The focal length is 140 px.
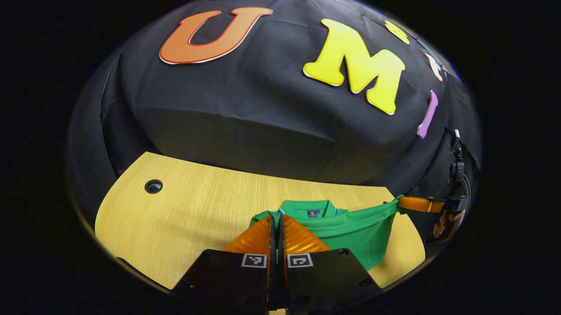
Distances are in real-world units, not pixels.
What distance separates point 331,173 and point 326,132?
6.75 inches

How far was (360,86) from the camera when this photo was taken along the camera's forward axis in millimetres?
282

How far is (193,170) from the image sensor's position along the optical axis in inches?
13.32

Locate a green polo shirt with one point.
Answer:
(350, 227)

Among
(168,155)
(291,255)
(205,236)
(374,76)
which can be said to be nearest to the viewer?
(291,255)

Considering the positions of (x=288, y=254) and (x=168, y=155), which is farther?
(x=168, y=155)

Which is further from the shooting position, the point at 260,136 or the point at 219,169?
the point at 219,169

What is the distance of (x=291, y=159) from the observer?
0.395 metres

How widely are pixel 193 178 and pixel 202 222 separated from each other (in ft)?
0.476

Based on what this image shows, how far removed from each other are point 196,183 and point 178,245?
191 millimetres

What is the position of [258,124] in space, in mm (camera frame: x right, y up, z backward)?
(-50, 96, -322)

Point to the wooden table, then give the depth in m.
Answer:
[188, 210], 0.232 m

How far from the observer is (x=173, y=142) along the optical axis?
0.313 meters

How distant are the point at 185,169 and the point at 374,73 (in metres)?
0.632

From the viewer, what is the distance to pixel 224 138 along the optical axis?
1.091 feet

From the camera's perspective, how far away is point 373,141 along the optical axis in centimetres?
38.8

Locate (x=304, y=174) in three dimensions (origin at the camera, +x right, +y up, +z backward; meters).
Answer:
(0.081, -0.054, -0.436)

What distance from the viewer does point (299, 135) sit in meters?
0.351

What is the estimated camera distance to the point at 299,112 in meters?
0.316
